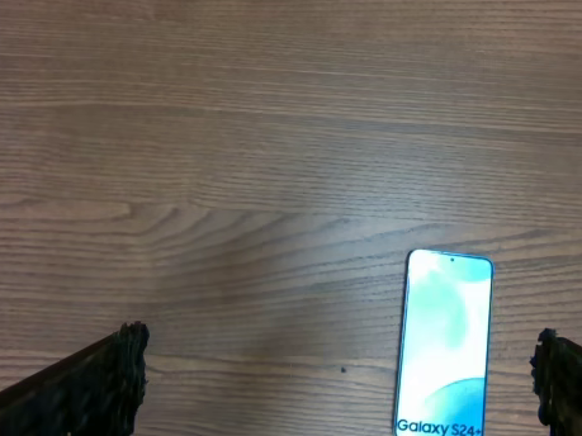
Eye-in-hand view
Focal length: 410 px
Q: Which way should I jog the tool to line it up with the phone near (443, 347), left or right?
A) left B) right
A: B
Q: how far forward along the tool axis is the phone near (443, 347) relative to the finger tips
A) 39.1cm B) 18.8cm
A: B
